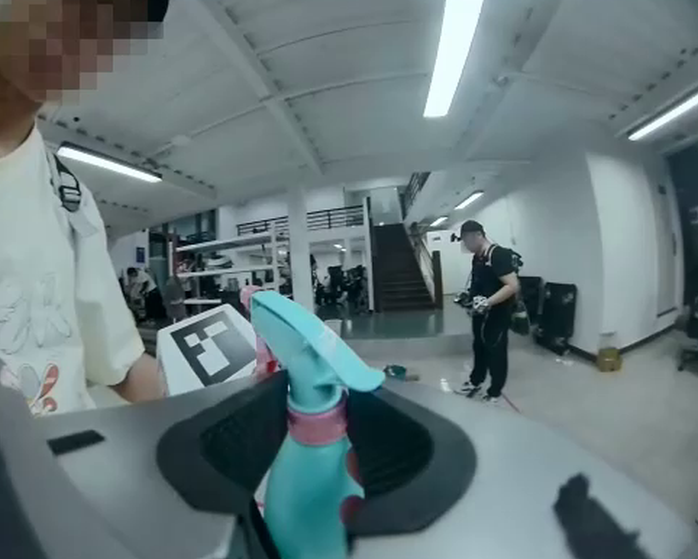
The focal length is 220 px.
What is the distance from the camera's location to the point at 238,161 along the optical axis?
244.8 cm

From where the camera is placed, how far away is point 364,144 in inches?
100.47

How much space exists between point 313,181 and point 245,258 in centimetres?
155.2

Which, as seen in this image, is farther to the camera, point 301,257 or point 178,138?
point 301,257

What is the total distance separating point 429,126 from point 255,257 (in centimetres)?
293.8

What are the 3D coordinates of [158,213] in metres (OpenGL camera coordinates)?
(-3.568, 1.235, -3.098)

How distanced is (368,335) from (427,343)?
894 mm

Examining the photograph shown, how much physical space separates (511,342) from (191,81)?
481.4cm

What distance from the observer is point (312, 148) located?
2.425 m

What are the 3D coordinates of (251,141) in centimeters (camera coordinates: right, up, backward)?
(-110.0, 161.4, -209.4)

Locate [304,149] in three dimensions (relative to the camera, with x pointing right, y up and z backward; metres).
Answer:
(-0.487, 1.521, -2.274)

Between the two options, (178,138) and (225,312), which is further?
(178,138)

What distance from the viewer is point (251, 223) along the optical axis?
3936 millimetres

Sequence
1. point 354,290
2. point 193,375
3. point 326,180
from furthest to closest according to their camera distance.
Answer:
point 354,290 → point 326,180 → point 193,375

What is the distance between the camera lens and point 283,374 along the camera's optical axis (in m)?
0.090

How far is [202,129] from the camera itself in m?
1.612

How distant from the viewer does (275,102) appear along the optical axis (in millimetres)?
1456

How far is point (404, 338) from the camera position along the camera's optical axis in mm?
3191

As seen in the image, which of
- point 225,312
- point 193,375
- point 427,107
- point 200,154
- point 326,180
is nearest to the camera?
point 193,375

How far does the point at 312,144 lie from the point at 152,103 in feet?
5.906

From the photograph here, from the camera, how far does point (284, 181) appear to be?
3.012 metres

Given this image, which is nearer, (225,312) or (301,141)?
(225,312)

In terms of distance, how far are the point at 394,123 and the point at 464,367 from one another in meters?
3.093
